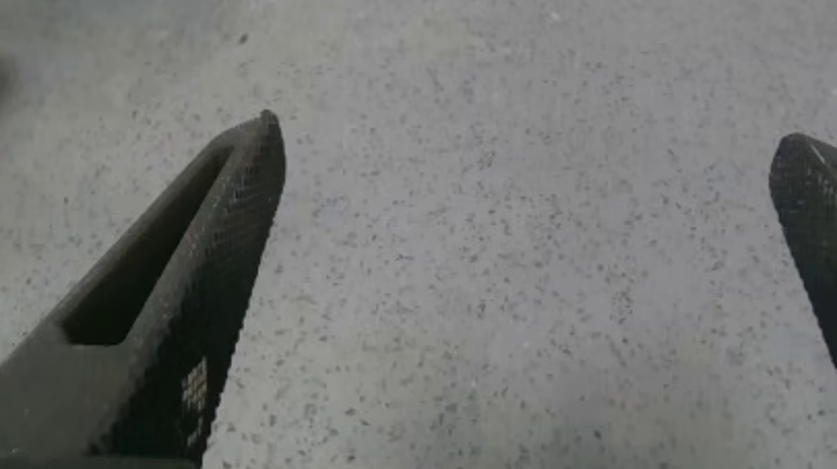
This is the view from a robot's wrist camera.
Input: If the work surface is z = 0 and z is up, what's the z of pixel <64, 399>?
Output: Approximately 18.9 cm
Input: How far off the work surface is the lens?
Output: Approximately 25.3 cm
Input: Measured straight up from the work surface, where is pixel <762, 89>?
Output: Approximately 0.0 cm
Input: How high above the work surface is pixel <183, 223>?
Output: Approximately 18.2 cm
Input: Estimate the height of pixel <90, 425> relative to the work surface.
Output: Approximately 19.0 cm
